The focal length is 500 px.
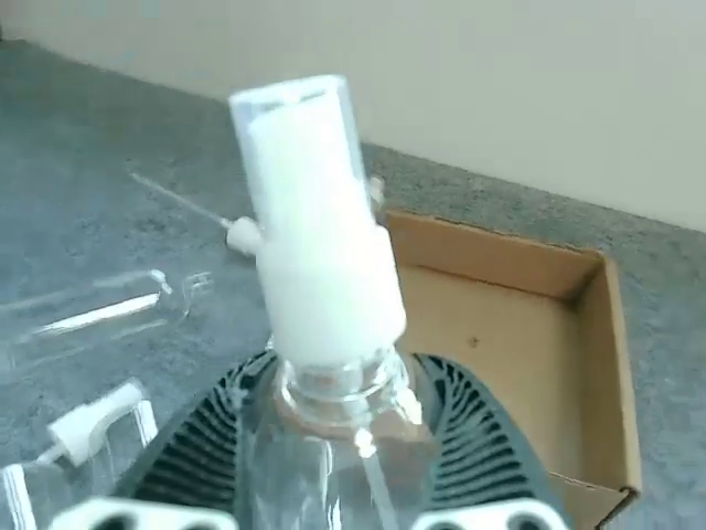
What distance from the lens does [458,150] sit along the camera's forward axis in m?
0.456

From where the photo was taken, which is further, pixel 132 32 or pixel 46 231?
pixel 132 32

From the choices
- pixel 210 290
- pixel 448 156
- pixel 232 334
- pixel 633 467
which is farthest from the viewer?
pixel 448 156

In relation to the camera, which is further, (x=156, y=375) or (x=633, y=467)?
(x=156, y=375)

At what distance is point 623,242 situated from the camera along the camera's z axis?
0.381 metres

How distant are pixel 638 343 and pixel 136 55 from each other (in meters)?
0.562

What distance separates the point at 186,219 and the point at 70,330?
118 millimetres

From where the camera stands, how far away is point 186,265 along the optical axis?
1.101ft

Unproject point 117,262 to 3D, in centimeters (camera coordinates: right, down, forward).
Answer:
(-16.7, -0.2, 33.5)

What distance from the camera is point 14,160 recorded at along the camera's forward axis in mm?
423

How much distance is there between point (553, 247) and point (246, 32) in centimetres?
35.8

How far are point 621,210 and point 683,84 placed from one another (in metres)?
0.106

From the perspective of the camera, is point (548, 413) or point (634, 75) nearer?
point (548, 413)

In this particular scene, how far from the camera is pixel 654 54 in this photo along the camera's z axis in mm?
360

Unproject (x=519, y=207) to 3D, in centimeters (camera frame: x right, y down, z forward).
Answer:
(12.5, -4.8, 40.7)

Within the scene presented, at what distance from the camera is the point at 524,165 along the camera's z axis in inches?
17.23

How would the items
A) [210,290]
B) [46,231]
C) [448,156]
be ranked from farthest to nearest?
1. [448,156]
2. [46,231]
3. [210,290]

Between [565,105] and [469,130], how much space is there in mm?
80

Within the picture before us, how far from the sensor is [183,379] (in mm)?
268

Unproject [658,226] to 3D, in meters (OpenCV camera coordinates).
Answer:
(0.235, -0.031, 0.401)

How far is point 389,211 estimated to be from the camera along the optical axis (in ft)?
1.083

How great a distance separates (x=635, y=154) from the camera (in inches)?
15.70

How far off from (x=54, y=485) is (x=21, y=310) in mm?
124
